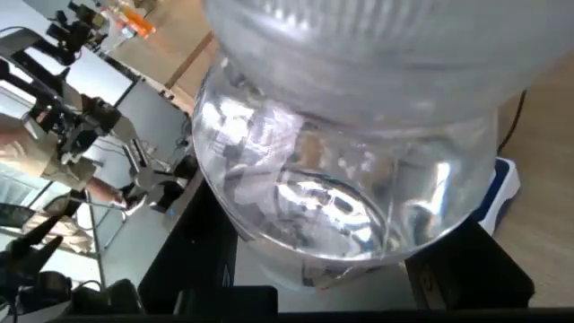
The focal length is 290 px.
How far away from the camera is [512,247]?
36.3 centimetres
